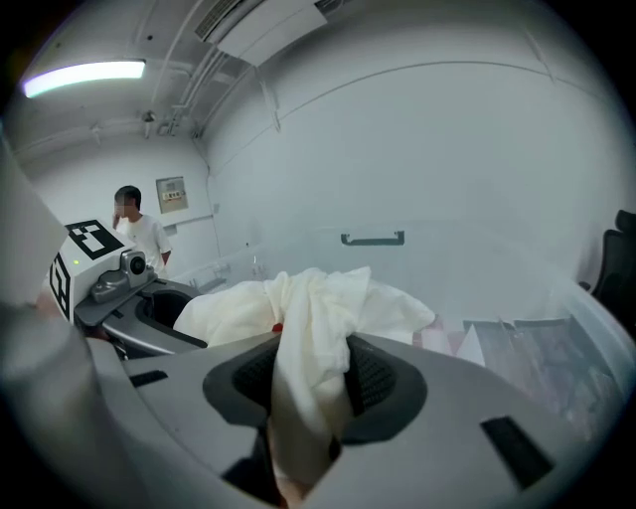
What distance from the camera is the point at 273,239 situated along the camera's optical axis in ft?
5.71

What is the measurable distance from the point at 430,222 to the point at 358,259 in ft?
0.72

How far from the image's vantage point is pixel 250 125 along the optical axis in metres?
1.35

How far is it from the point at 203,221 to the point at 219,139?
52.76 inches

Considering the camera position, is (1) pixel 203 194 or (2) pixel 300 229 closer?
(2) pixel 300 229

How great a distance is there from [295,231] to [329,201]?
0.49 m

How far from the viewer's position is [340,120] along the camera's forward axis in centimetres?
93.9

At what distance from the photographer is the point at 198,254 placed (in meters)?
2.13

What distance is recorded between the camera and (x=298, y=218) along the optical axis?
1.46m

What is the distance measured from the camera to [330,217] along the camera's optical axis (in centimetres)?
128.5

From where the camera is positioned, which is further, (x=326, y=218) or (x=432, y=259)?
(x=326, y=218)

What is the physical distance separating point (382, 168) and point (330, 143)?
47.4 centimetres

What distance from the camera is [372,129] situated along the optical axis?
863 mm

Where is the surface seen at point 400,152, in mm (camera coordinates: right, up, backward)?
(576, 731, -833)

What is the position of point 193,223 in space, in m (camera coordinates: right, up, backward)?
(-2.037, 0.579, -2.022)

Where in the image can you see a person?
(129, 224)

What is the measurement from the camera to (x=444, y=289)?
0.33m

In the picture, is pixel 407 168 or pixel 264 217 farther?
pixel 264 217
